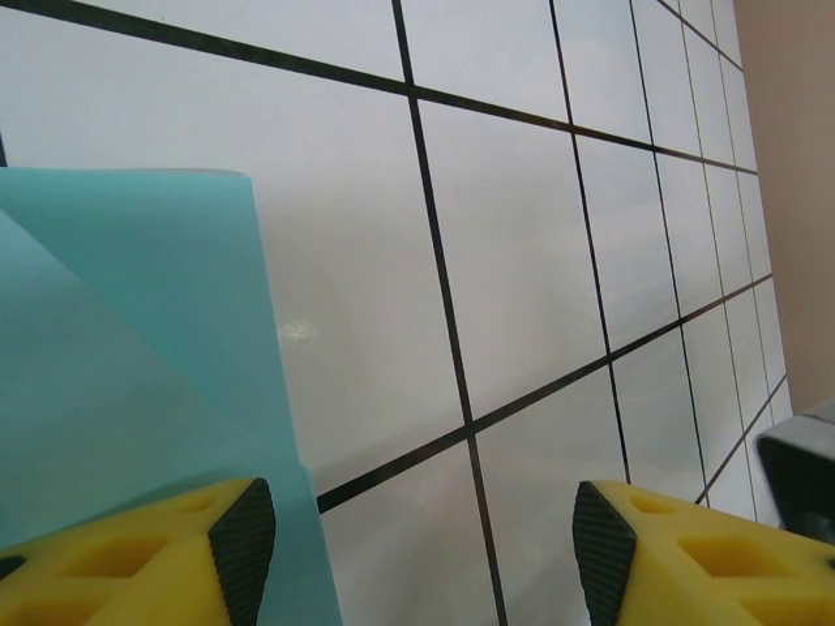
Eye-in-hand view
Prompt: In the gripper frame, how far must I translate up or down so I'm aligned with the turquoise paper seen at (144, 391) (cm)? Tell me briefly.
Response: I'd say 2.0cm up.

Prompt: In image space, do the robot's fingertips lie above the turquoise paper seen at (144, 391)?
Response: No.

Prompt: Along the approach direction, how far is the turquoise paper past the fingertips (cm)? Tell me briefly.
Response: 0.6cm.

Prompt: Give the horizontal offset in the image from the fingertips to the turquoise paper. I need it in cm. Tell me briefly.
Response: Close to 4.9cm left.

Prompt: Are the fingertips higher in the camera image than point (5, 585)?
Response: Yes.

